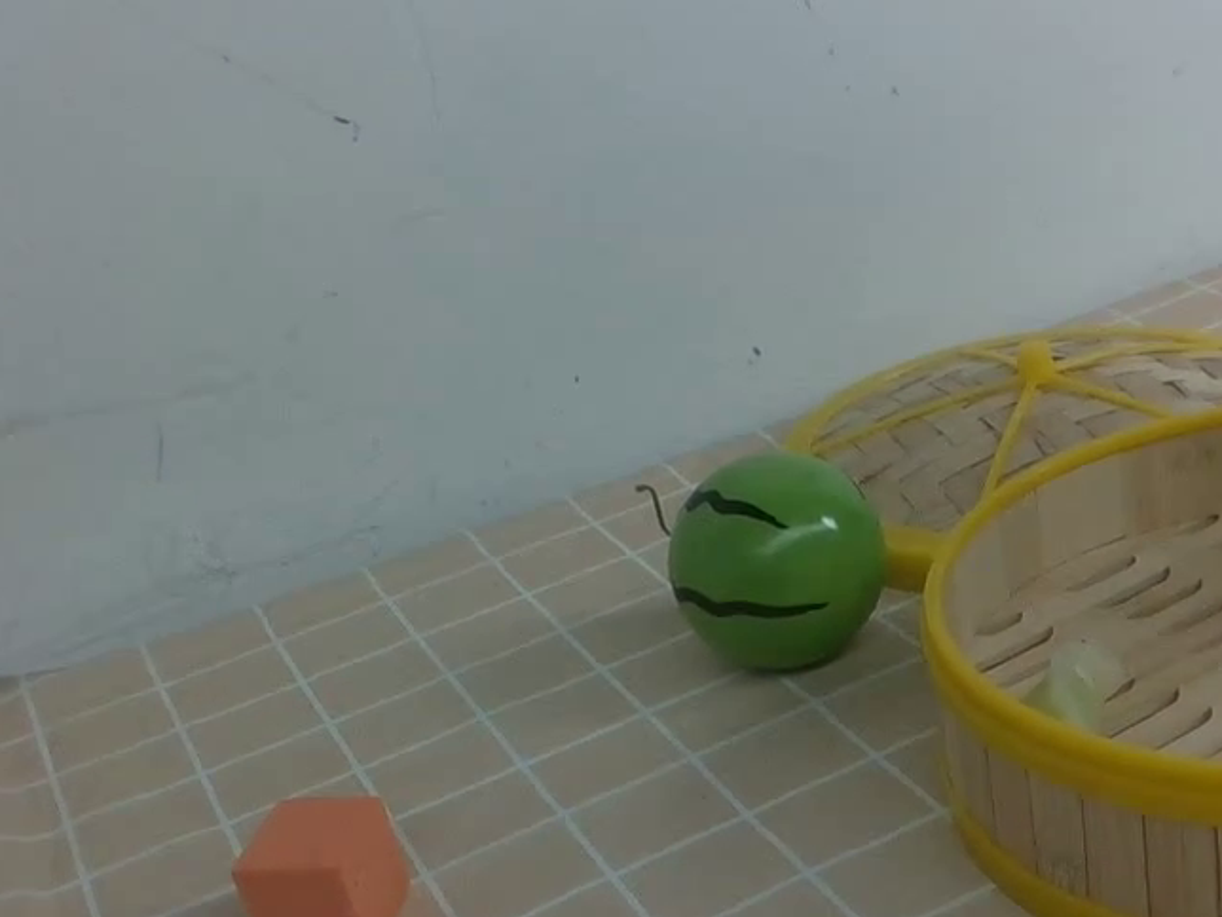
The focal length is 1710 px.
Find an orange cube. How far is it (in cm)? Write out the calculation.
Pixel: (319, 872)
Edges: (234, 878), (407, 878)
Apparent size = 407 − 234 = 173 px
Actual size ≈ 5.1 cm
Distance = focal length × actual size / apparent size = 1710 × 5.1 / 173 = 50.4 cm
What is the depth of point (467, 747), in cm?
60.4
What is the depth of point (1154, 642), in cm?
52.1
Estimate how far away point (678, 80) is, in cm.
72.8
